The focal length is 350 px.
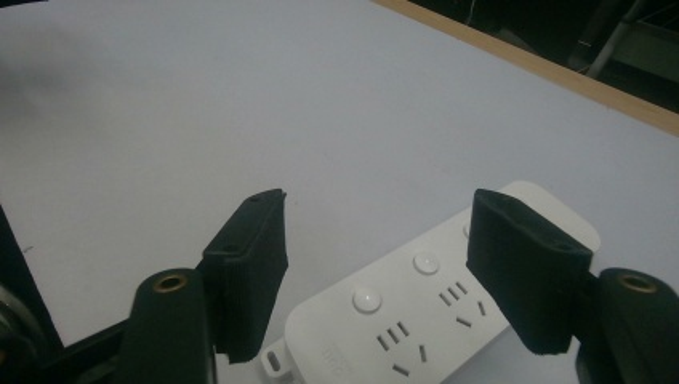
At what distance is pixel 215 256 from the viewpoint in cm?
6.9

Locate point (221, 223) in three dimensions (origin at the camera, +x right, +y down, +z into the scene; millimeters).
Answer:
(-82, 22, 245)

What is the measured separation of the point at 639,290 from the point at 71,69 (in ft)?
1.548

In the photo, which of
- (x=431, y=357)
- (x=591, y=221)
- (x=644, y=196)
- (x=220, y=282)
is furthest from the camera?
(x=644, y=196)

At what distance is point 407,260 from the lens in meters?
0.197

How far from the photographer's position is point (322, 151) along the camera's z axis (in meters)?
0.302

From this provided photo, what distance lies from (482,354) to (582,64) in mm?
1727

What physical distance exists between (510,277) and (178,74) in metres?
0.383

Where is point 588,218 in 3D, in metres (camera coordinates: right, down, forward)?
(0.196, 0.021, 0.271)

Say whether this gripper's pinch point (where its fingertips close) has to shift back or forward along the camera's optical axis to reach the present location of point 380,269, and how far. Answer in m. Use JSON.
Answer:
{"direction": "forward", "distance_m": 0.080}

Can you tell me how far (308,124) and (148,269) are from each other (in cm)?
18.1

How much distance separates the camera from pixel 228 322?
0.071 meters

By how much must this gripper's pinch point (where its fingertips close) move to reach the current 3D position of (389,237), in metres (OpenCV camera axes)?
(0.027, 0.026, 0.134)

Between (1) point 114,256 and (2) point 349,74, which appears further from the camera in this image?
(2) point 349,74

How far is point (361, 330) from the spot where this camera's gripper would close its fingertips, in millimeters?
83

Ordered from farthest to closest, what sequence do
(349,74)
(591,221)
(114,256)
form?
(349,74)
(591,221)
(114,256)

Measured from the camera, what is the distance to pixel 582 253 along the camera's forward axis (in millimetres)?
68

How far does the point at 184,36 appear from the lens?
1.401ft

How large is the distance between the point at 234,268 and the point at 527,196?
0.227 meters

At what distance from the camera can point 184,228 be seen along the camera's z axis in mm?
240

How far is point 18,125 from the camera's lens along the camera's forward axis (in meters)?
0.298

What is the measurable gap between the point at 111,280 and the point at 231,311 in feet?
0.610

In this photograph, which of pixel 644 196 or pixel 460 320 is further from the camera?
pixel 644 196

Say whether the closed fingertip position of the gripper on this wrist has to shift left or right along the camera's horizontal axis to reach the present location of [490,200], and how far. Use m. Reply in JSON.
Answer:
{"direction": "right", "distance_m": 0.032}

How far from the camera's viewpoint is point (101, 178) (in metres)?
0.264

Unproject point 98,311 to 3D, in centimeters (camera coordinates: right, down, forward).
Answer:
(-13.8, 6.9, 19.8)

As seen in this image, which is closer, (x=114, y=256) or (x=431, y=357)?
(x=431, y=357)
